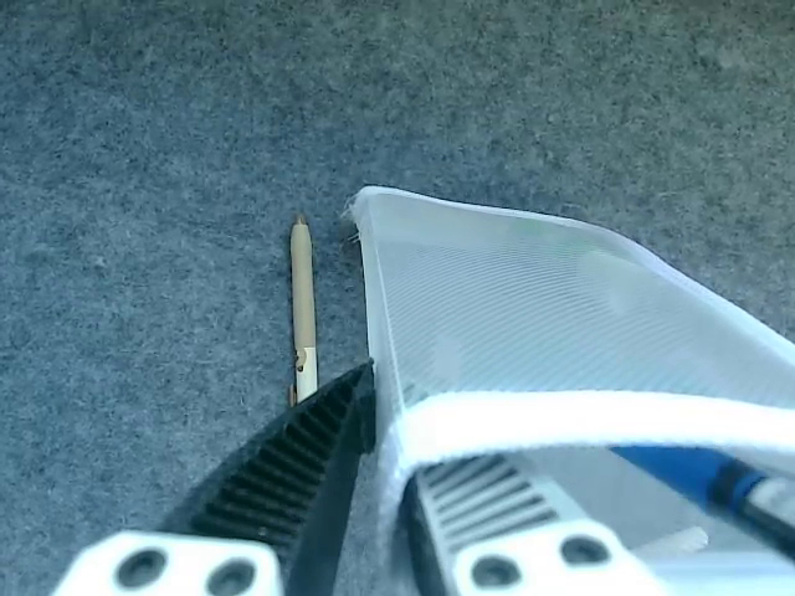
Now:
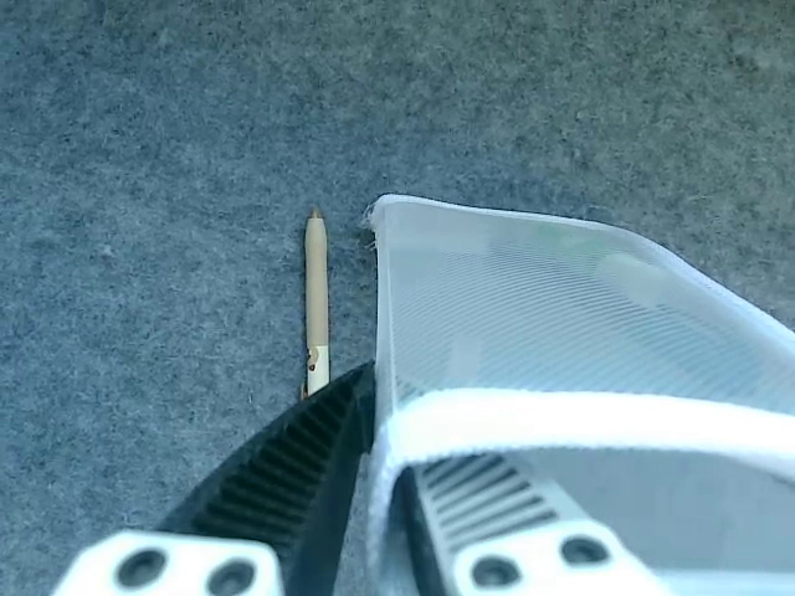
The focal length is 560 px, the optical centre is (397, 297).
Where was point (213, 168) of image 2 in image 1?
[199, 179]
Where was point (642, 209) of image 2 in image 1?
[615, 206]
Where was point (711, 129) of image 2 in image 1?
[678, 128]
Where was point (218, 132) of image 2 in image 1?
[203, 144]
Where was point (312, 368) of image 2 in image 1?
[300, 369]
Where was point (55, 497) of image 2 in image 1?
[54, 502]
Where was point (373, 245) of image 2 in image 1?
[356, 248]
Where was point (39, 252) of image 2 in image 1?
[33, 265]
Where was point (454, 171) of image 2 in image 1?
[432, 175]
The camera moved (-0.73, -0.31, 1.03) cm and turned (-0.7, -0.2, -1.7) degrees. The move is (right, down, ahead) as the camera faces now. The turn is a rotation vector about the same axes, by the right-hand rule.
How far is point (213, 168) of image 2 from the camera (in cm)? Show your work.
Match in image 1: (199, 179)
Lens distortion: small
Without the rotation = (199, 179) rotated by (0.7, 0.2, 1.7) degrees = (204, 166)
Parallax in x = 204 - 213 = -9 px, too small to triangulate
Estimated depth ~ 28.9 cm
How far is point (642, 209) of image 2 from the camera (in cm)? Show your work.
Match in image 1: (615, 206)
Lens distortion: small
Without the rotation = (615, 206) rotated by (0.7, 0.2, 1.7) degrees = (620, 205)
Parallax in x = 620 - 642 = -22 px
Pixels from centre = 620 - 397 = 223 px
Depth = (focal length * move right - pixels from centre * move ahead) / parallax = (560 * (-0.73) - 223 * 1.03) / (-22) = (-408.8 - 229.69) / (-22) = -638.49 / (-22) = 29.0 cm
